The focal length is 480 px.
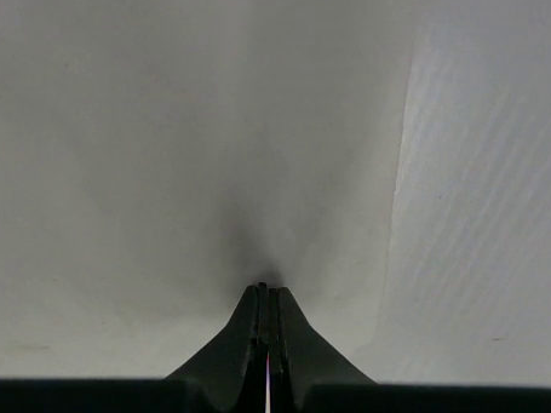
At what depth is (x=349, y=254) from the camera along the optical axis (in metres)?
0.149

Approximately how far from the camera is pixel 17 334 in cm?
14.7

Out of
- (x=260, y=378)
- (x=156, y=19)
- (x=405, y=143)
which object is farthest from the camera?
(x=405, y=143)

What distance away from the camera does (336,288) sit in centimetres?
15.5

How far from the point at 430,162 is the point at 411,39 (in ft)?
0.116

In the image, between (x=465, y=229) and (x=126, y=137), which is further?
(x=465, y=229)

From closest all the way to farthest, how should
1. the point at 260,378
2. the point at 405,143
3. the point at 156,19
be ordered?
the point at 260,378 → the point at 156,19 → the point at 405,143

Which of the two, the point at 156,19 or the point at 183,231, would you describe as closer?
the point at 156,19

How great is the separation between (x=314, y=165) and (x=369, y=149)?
0.053 feet

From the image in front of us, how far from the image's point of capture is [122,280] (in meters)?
0.143

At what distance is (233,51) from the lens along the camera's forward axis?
11.7cm

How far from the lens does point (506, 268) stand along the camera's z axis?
161mm

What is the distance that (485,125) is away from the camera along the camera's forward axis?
135 mm

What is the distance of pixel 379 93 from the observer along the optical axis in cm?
12.7

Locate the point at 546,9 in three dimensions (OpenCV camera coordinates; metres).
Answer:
(0.068, -0.050, 0.122)

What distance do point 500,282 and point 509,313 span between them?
0.017m

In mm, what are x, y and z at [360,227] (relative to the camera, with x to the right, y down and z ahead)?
(26, 6, 145)

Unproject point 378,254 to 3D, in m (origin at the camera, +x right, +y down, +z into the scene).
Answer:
(0.033, 0.016, 0.151)

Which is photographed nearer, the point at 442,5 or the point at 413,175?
the point at 442,5

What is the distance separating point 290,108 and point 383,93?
0.025m

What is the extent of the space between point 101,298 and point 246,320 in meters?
0.060

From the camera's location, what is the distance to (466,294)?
6.47 inches

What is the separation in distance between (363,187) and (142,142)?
63 mm
